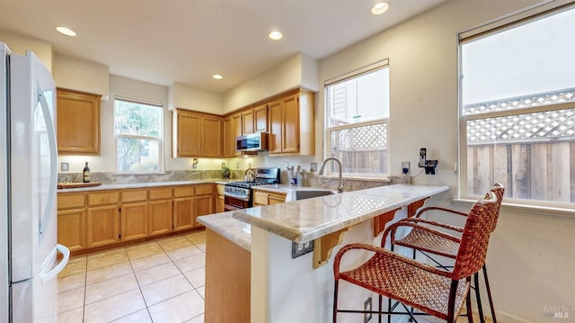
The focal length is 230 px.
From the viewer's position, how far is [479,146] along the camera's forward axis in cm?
199

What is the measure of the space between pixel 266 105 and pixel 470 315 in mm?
3420

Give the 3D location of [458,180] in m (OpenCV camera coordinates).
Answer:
(1.54, 0.17, 2.03)

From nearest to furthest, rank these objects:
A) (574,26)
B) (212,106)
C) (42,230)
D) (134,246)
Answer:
1. (42,230)
2. (574,26)
3. (134,246)
4. (212,106)

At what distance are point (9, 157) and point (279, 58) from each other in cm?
291

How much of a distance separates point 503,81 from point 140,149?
506cm

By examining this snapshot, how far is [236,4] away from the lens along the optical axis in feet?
7.06

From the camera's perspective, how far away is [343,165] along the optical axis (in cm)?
309

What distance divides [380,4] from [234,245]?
2.43m

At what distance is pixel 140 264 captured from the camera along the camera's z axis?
2.81 m

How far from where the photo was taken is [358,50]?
9.29ft

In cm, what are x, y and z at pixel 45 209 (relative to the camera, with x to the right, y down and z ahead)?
(-123, 24, 115)

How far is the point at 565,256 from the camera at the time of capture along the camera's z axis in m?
1.58

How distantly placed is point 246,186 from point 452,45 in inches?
116

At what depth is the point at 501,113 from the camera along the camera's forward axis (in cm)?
187

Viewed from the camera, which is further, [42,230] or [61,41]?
[61,41]

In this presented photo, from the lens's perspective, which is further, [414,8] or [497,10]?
[414,8]

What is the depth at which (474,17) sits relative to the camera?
1.95 meters

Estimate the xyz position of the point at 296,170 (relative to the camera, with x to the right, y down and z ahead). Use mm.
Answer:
(151, 144, 3613)

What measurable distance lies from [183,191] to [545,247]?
4388mm

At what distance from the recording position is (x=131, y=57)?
3184 mm

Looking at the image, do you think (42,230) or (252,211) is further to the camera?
(42,230)

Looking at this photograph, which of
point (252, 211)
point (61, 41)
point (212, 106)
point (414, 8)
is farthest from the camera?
point (212, 106)
